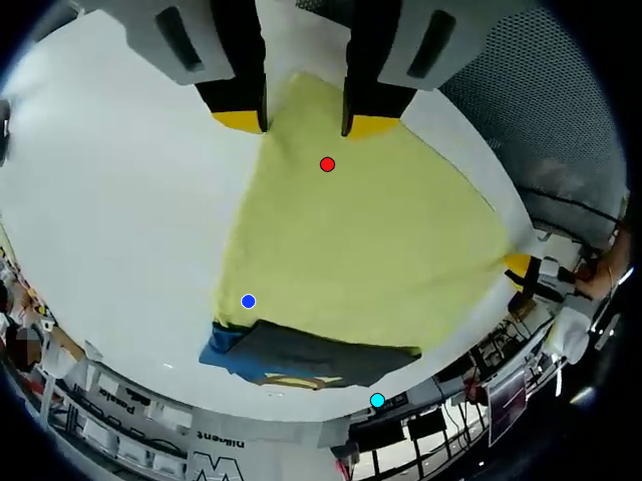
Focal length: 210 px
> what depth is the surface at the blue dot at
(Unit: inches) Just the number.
7.5
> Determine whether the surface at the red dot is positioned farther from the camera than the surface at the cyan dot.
no
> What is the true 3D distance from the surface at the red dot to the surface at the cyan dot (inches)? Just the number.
31.5
